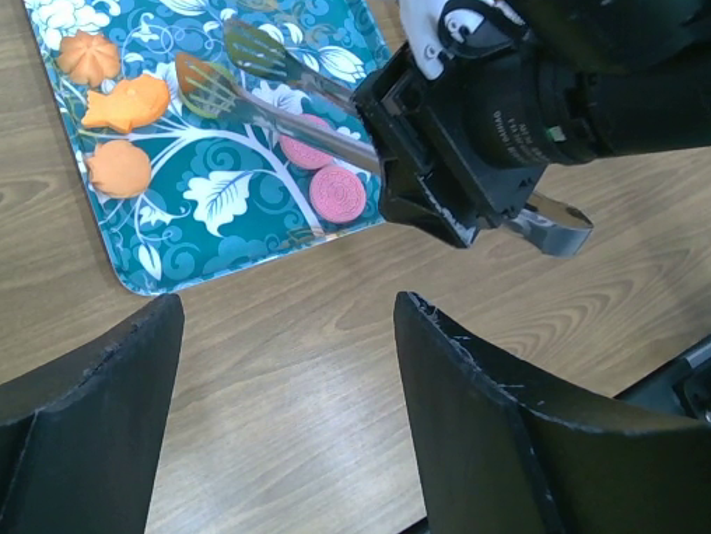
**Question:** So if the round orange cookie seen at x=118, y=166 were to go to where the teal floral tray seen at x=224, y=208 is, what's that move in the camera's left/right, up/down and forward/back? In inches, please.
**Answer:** right 2.5, then down 1.0, then forward 1.2

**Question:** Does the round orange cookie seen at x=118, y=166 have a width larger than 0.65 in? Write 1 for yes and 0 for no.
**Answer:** 1

